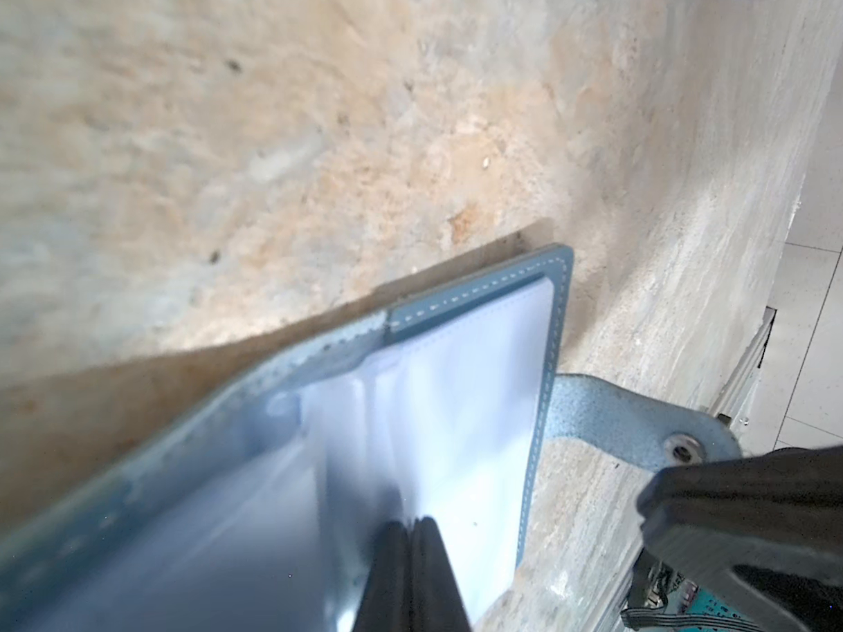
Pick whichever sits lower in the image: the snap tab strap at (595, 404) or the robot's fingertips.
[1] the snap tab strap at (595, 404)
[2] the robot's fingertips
2
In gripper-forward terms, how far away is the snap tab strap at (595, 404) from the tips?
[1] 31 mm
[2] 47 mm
1
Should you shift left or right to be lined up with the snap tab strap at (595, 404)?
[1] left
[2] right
2
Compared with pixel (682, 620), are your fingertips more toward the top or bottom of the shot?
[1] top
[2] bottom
1
